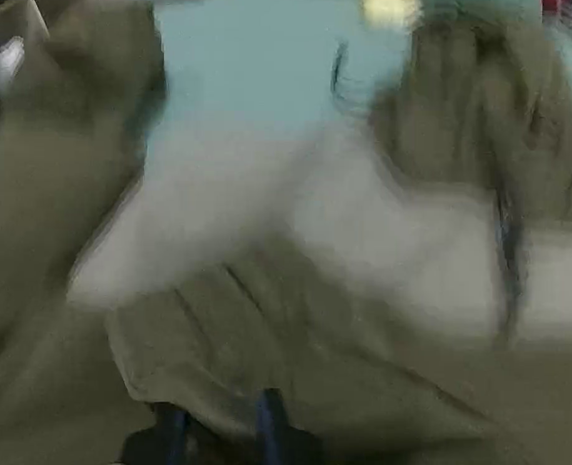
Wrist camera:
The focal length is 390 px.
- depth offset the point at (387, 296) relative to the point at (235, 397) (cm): 4
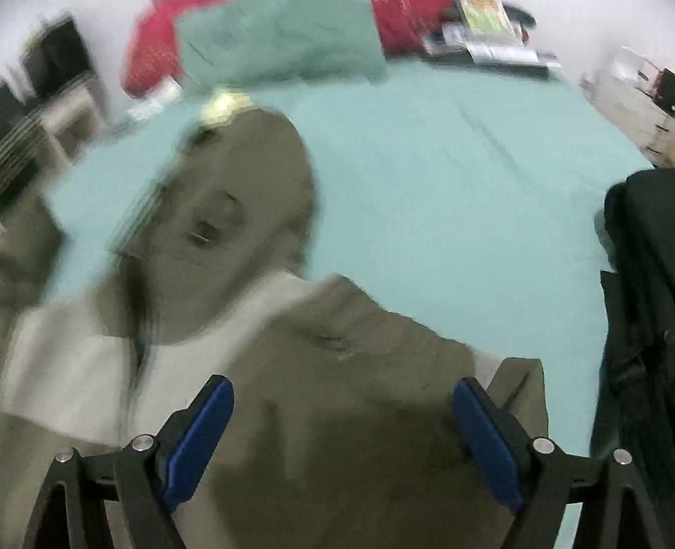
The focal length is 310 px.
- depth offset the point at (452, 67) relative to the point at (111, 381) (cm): 39
